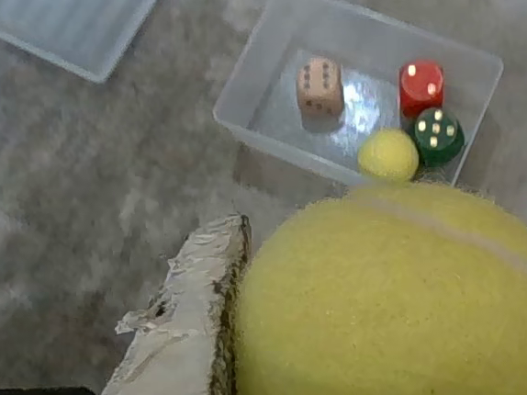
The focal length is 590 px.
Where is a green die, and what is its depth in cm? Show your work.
Pixel: (438, 135)
Endpoints: (428, 108), (447, 161)
Apparent size = √((447 - 428)² + (161 - 108)²) = 56 px
True size ≈ 5.9 cm
Distance from the camera = focal length · true size / apparent size = 590 · 5.9 / 56 = 62.2 cm
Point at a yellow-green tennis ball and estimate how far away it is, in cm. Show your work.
Pixel: (389, 156)
Endpoints: (359, 147), (417, 161)
Apparent size = √((417 - 359)² + (161 - 147)²) = 60 px
True size ≈ 6.3 cm
Distance from the camera = focal length · true size / apparent size = 590 · 6.3 / 60 = 62.0 cm
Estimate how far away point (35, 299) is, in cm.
67.4
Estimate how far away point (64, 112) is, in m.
0.713
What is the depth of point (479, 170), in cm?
66.4
